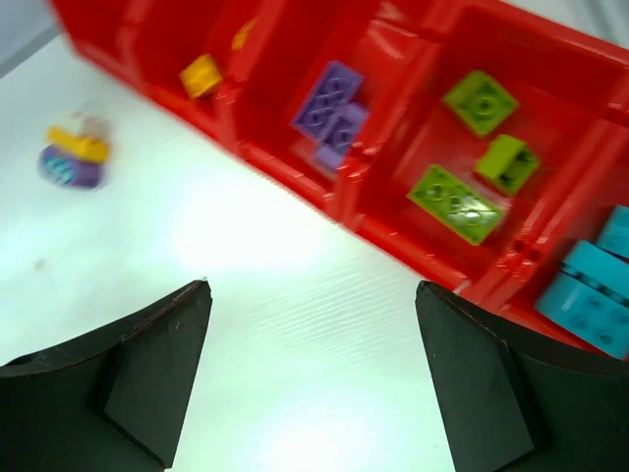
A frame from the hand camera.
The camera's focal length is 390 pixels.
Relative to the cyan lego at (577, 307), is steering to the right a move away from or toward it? Toward.
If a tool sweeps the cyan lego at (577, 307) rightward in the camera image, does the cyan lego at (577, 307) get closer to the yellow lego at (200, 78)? No.
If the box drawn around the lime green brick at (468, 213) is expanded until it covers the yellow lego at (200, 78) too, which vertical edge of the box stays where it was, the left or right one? Right.
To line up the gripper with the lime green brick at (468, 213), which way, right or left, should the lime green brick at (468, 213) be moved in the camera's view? Left.
